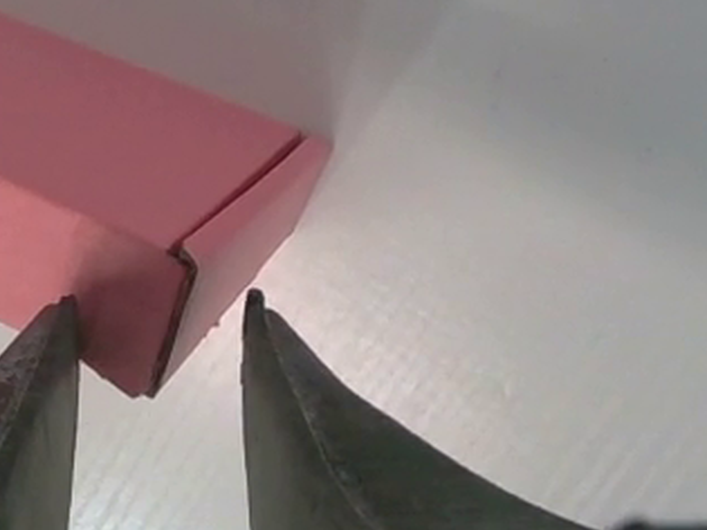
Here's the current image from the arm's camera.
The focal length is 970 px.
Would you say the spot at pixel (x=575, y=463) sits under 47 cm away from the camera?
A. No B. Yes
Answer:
B
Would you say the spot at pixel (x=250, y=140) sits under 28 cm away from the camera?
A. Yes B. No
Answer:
A
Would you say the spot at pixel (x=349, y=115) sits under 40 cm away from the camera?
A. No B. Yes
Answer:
B
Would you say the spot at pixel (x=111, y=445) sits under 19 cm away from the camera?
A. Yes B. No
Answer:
B
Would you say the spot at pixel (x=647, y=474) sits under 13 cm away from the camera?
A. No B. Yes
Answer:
A
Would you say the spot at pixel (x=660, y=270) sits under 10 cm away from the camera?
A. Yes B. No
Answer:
B
